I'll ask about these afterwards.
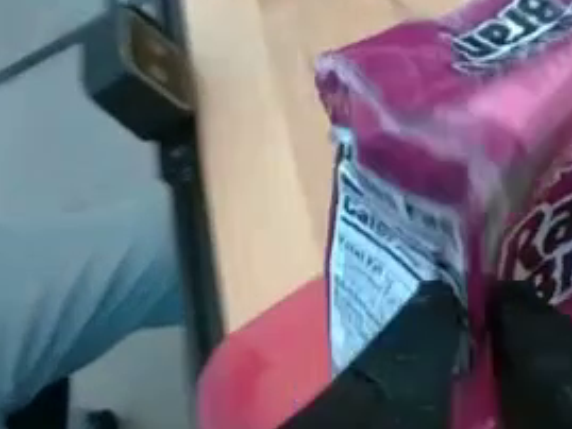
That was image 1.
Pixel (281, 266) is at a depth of 29.0 cm.
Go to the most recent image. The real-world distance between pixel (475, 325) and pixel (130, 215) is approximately 79.1 cm.
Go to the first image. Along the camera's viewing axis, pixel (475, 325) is 10.0 cm out.
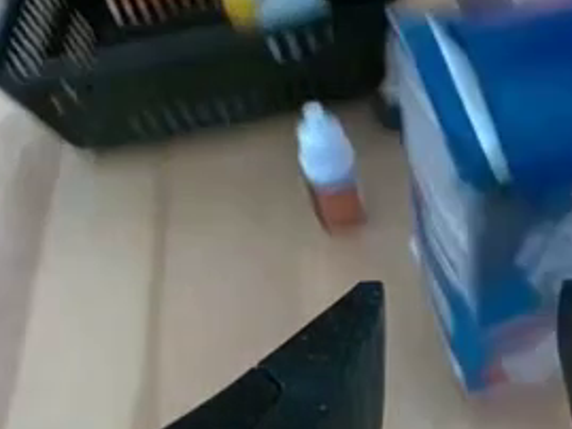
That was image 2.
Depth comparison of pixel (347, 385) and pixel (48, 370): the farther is pixel (48, 370).
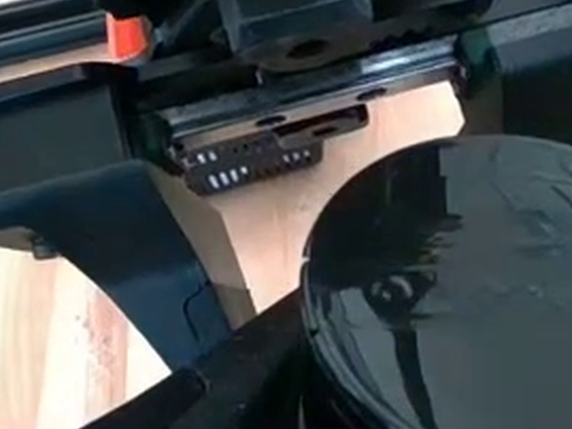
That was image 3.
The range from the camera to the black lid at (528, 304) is 6.9 cm.
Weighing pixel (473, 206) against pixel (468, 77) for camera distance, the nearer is pixel (473, 206).
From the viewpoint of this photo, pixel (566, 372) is 6.3 cm away.
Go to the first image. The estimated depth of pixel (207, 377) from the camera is 19.9 cm.
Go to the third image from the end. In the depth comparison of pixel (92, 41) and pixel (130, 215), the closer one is pixel (92, 41).
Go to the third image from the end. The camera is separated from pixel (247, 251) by 30.3 cm.
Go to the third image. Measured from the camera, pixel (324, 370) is 6.9 cm away.
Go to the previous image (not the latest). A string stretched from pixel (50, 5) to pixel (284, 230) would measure 15.5 cm.
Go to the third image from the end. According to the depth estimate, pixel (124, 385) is 150.8 cm from the camera.
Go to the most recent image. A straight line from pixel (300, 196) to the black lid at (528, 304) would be 35.9 cm long.
